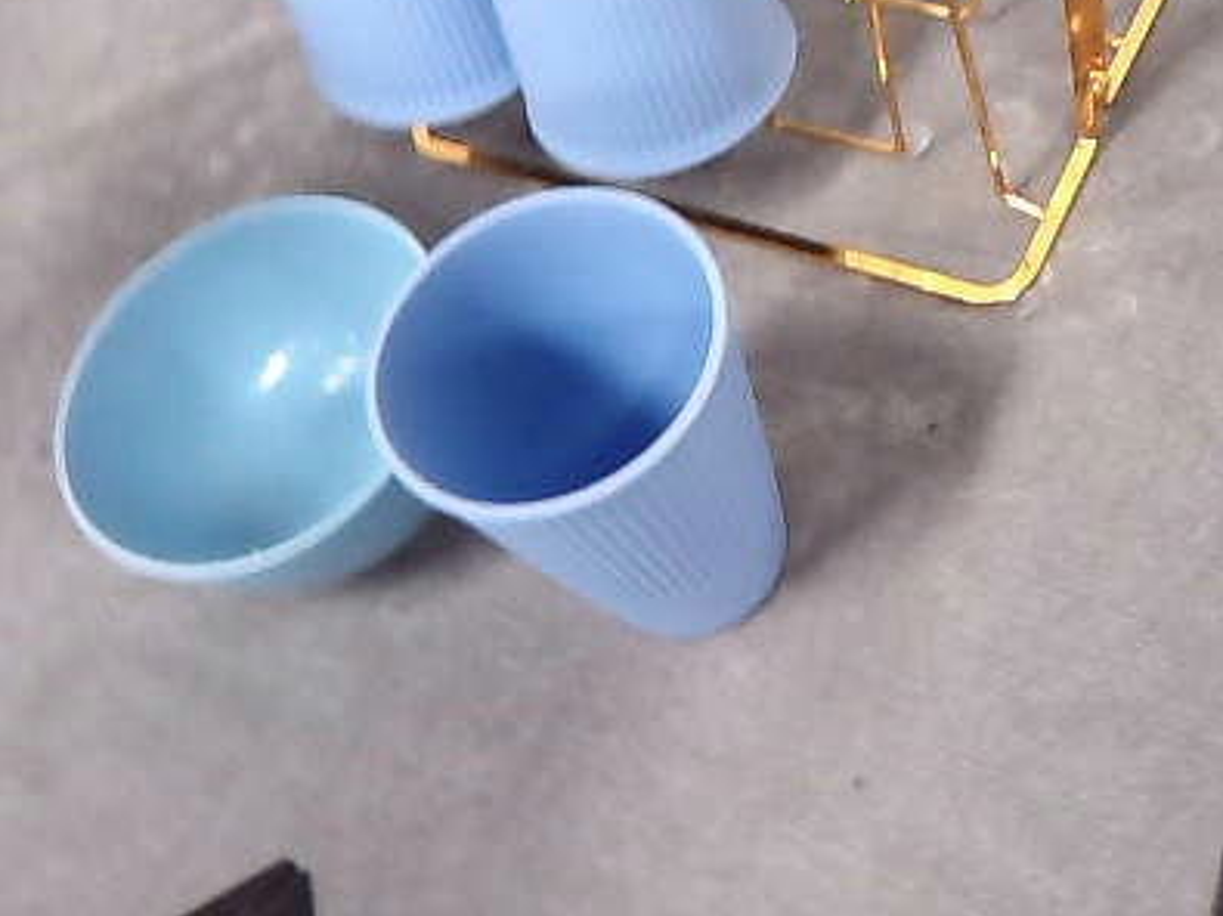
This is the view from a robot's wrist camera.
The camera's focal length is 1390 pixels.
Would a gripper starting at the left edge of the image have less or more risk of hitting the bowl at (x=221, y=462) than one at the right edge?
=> More
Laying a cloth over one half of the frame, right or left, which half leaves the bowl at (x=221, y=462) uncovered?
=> Right
